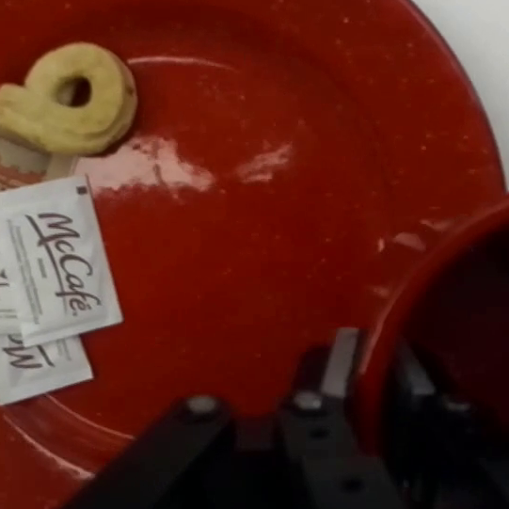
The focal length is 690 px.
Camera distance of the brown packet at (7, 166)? 288 mm
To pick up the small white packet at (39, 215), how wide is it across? 41 mm
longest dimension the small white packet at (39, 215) 66 mm
